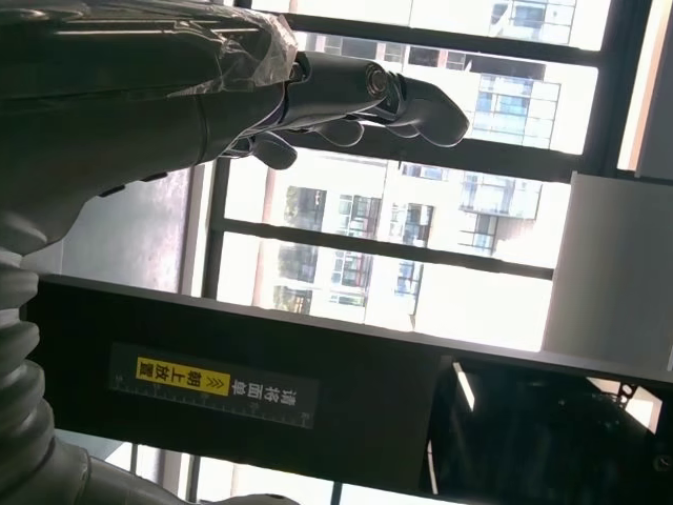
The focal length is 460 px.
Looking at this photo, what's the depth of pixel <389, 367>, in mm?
400 millimeters
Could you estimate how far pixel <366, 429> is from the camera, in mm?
407 millimeters
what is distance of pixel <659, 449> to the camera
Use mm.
376 millimeters
